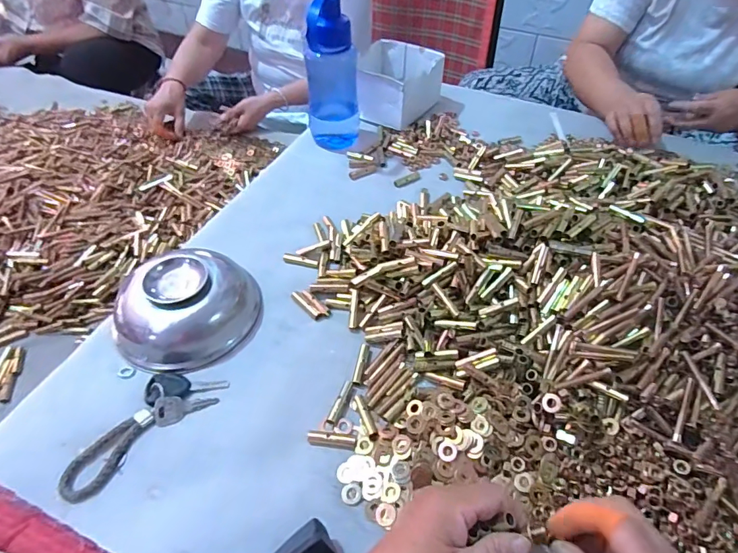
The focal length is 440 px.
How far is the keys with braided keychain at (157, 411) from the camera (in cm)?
38.9
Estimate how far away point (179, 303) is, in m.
0.42
